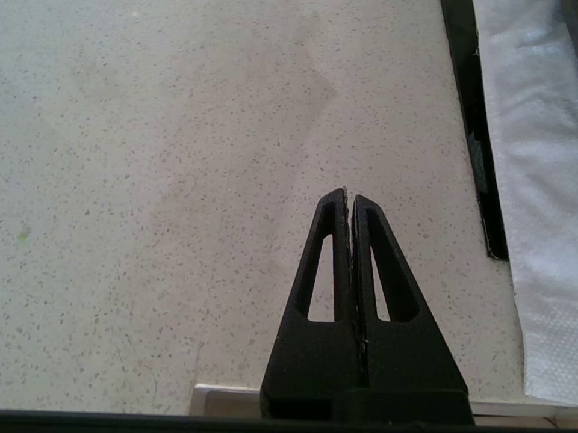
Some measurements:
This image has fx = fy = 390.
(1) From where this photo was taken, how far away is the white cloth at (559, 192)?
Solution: 0.280 meters
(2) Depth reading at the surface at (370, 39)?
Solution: 0.373 meters
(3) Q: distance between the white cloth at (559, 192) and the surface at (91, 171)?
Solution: 0.349 meters
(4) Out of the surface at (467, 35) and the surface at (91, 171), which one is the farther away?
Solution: the surface at (467, 35)
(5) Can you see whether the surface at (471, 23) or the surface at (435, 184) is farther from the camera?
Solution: the surface at (471, 23)
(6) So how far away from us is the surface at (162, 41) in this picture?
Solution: 0.373 meters
